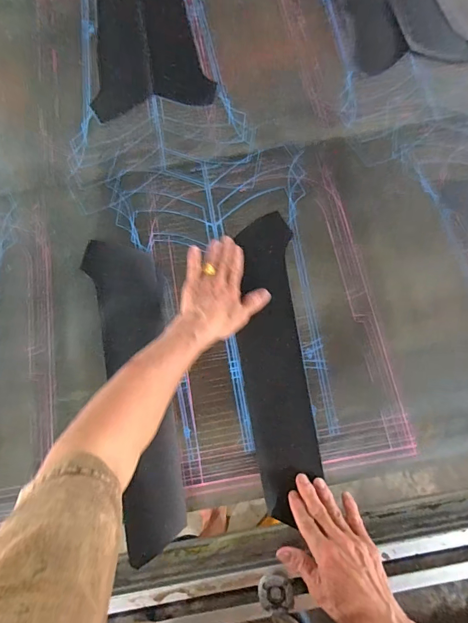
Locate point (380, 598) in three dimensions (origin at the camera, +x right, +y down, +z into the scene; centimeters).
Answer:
(15.2, 29.9, 36.6)

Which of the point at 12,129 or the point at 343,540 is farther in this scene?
the point at 12,129

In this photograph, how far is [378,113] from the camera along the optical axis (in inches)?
26.24

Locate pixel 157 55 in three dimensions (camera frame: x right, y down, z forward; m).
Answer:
(-0.147, -0.493, 0.721)

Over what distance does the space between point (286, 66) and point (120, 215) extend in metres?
0.426

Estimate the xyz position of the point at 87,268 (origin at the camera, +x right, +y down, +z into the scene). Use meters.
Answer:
(-0.233, -0.068, 0.578)

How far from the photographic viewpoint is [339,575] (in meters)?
0.382

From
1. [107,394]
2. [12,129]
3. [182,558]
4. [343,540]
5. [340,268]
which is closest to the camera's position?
[107,394]

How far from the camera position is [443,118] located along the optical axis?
0.665 meters

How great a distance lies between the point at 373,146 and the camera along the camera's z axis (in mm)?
648

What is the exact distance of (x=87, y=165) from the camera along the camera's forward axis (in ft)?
2.101

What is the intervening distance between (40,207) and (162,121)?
266 mm

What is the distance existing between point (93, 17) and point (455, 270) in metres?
0.830

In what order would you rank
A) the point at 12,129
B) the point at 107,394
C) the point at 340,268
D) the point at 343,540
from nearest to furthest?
the point at 107,394 → the point at 343,540 → the point at 340,268 → the point at 12,129

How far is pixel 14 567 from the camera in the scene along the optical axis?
0.205 metres

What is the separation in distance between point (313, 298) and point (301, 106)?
1.202ft

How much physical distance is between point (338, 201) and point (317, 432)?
37.5 centimetres

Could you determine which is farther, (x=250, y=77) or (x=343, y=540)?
(x=250, y=77)

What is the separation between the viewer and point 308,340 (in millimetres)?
542

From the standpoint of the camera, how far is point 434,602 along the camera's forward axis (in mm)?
1014

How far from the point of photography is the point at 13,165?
63.3 cm

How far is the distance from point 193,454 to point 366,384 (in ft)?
0.877

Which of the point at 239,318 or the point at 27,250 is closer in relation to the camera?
the point at 239,318
